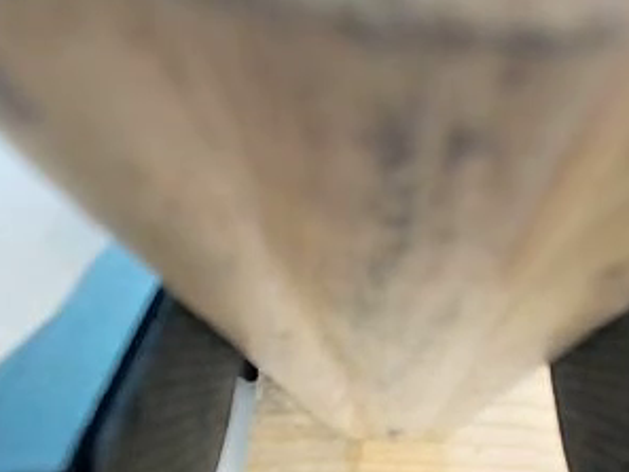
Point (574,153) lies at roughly 5 centimetres from the camera.
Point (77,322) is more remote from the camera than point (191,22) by 2 centimetres.
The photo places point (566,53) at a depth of 4 centimetres.
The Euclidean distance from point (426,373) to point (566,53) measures 5 centimetres.
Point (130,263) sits 7 centimetres from the camera.
